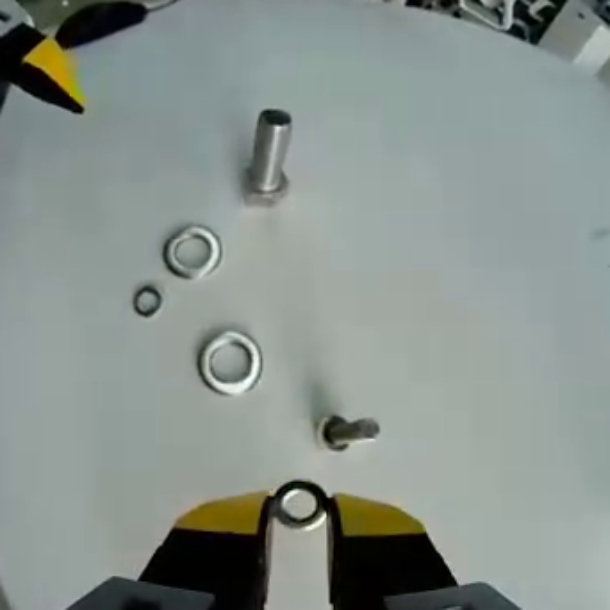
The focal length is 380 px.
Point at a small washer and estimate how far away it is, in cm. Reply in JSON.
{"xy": [195, 234], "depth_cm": 22.3}
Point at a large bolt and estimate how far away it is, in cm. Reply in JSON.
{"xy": [266, 182], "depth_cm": 22.1}
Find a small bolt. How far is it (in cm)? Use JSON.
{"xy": [337, 432], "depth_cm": 17.8}
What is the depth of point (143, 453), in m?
0.183
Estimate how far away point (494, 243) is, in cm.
26.0
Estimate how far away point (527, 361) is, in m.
0.232
